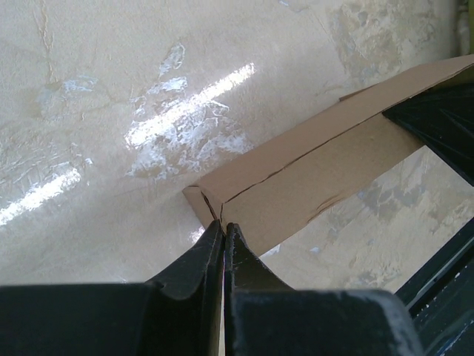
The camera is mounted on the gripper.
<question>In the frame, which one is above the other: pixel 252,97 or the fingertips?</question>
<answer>Pixel 252,97 appears above the fingertips in the frame.</answer>
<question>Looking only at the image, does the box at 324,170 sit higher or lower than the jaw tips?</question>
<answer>In the image, the box at 324,170 appears higher than the jaw tips.</answer>
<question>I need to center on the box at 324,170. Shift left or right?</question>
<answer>For alignment with the box at 324,170, the direction of travel is right.</answer>
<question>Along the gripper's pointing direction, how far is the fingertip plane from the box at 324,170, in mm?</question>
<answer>Moving straight along its axis, the tool tip reaches the level of the box at 324,170 after 44mm.</answer>
